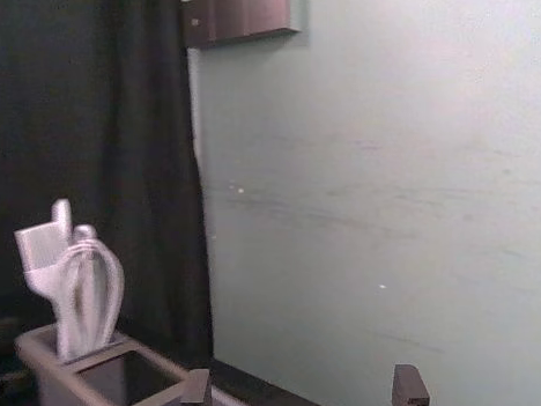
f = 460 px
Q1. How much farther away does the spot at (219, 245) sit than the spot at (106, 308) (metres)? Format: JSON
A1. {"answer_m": 0.668}

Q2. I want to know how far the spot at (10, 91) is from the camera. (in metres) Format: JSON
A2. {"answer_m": 0.809}

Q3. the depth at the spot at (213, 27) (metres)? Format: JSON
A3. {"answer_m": 0.879}

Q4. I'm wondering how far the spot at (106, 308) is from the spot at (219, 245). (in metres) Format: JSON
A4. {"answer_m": 0.668}

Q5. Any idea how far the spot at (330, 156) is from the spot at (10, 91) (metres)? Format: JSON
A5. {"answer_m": 0.579}

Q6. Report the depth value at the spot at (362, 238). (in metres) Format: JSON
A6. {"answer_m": 0.789}

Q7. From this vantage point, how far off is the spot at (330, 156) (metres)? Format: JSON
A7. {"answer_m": 0.805}

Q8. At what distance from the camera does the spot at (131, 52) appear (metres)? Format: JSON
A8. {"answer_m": 0.918}

